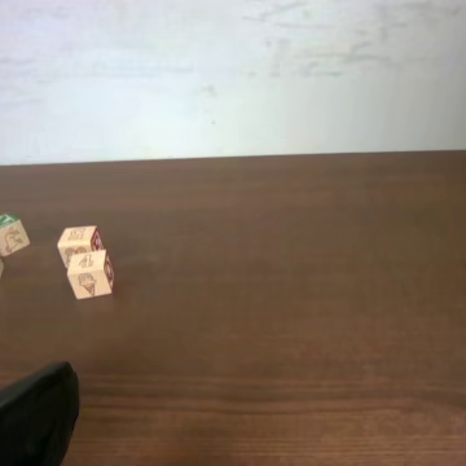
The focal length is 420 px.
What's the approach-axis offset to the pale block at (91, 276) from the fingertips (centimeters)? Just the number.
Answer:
24.0
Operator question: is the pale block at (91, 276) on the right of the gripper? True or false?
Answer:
false
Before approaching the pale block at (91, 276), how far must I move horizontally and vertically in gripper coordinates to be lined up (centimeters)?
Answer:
left by 16.1 / down by 11.4
